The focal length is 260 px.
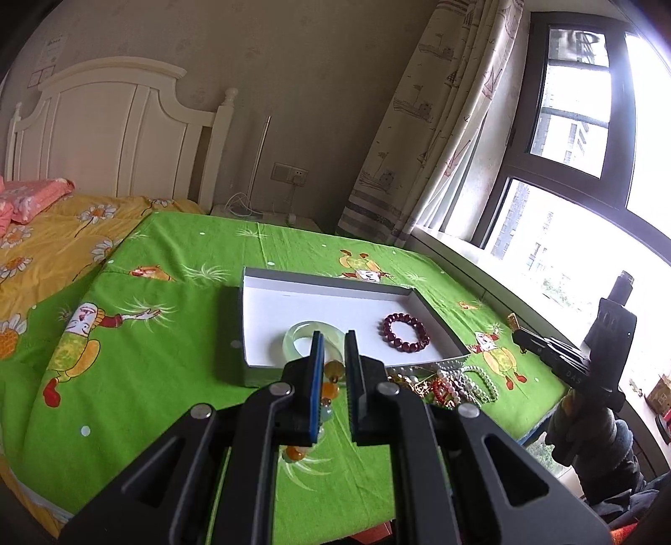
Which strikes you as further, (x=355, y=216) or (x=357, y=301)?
(x=355, y=216)

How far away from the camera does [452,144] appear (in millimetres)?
721

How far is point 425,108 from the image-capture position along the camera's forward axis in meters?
0.896

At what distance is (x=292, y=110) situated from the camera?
1.031 meters

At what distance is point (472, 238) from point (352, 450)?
1.171 meters

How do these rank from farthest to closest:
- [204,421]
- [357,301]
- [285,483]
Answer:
[357,301] → [285,483] → [204,421]

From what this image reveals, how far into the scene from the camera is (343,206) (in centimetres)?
137.8

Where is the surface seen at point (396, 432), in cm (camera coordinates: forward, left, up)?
(6.3, -1.8, -4.4)

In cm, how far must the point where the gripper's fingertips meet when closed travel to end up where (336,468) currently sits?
12.5

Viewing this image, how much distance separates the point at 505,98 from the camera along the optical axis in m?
0.766

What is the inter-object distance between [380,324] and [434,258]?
534 millimetres

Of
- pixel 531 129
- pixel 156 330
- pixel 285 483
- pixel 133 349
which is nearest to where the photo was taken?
pixel 285 483

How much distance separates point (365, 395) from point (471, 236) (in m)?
1.234

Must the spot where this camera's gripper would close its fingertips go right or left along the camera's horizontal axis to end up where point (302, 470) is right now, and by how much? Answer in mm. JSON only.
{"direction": "left", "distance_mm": 25}

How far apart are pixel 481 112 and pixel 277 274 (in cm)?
94.0

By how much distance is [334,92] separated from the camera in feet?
3.413

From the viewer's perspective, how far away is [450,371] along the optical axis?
1.005 feet

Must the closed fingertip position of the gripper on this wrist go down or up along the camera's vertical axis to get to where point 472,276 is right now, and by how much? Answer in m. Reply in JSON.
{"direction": "up", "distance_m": 0.034}

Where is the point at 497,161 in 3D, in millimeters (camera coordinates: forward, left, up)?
(928, -744, 527)

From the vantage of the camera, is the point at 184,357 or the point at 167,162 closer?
the point at 184,357

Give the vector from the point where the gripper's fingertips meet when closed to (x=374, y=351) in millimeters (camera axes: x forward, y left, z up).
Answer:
(181, -50, -58)

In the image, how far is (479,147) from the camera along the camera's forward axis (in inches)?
34.11

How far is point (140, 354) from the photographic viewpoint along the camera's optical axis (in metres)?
0.190

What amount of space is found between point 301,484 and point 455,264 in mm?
730

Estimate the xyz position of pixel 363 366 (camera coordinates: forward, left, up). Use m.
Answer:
(0.094, -0.011, -0.034)

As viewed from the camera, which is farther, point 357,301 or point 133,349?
point 357,301

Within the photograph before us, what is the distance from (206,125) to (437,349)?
1.194m
